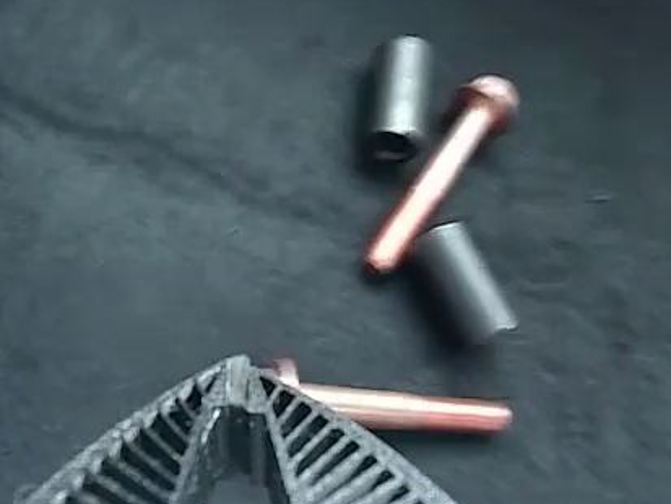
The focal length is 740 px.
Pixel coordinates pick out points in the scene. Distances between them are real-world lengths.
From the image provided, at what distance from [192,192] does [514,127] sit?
0.118 m

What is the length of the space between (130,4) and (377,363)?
13.2cm

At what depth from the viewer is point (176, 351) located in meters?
0.185

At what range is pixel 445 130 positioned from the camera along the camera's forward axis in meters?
0.248

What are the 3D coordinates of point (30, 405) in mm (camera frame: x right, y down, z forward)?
(-70, 35, 167)

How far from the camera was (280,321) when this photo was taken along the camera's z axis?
0.652ft

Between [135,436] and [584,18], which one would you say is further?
[584,18]

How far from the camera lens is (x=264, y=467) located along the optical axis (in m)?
0.116

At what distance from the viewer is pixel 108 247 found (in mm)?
191

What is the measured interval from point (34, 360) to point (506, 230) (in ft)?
0.481

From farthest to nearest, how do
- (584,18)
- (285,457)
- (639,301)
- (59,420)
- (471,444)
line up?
(584,18)
(639,301)
(471,444)
(59,420)
(285,457)

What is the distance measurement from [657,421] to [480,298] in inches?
2.87

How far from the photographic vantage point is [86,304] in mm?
182

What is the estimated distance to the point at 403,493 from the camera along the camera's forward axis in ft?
0.317

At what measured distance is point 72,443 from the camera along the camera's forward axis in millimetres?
167

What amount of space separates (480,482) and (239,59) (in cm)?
14.4

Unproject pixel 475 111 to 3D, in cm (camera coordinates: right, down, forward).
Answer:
(4.4, -4.4, 23.7)

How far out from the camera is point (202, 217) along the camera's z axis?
20.4 centimetres

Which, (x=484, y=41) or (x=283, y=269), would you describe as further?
(x=484, y=41)

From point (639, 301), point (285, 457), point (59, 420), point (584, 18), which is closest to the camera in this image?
point (285, 457)

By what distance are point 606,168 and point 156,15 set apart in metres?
0.162

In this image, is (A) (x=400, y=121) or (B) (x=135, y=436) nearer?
(B) (x=135, y=436)

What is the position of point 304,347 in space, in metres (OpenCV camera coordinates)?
(-0.008, 0.026, 0.198)
